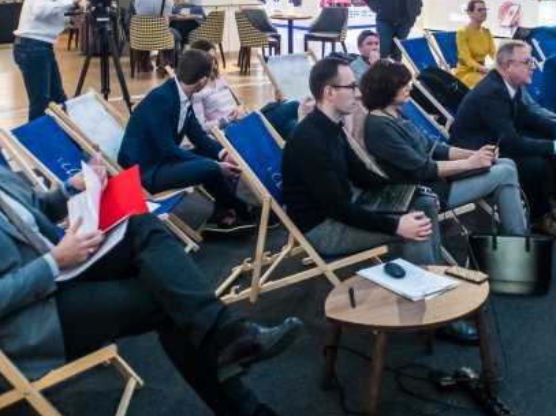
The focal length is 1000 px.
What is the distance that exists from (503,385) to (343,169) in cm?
103

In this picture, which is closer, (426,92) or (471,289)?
(471,289)

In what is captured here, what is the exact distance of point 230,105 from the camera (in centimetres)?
590

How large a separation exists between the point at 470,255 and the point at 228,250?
4.29 feet

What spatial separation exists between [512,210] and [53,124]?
2.22 meters

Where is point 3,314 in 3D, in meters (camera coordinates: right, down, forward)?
(-0.72, 0.28, 2.65)

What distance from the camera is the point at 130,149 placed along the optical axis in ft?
16.3

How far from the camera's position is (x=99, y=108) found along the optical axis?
5306 millimetres

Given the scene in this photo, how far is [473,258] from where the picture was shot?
14.2ft

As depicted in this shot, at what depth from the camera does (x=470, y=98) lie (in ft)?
17.0

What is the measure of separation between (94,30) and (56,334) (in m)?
7.42

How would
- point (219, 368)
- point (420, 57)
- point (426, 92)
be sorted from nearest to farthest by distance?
point (219, 368) < point (426, 92) < point (420, 57)

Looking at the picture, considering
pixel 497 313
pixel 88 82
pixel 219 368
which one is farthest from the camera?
pixel 88 82

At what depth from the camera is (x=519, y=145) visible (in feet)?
16.5

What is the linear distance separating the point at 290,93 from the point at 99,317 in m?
4.14

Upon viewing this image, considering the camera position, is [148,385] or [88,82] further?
[88,82]

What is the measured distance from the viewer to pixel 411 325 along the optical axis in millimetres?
3028

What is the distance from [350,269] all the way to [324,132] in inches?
34.6

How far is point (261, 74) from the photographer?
1263 cm

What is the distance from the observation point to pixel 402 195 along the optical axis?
409 cm

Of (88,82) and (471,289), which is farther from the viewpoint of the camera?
(88,82)

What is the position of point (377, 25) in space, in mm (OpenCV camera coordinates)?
(1104, -2025, 11018)

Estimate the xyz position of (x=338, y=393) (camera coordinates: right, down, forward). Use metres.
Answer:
(0.20, 0.62, 3.38)
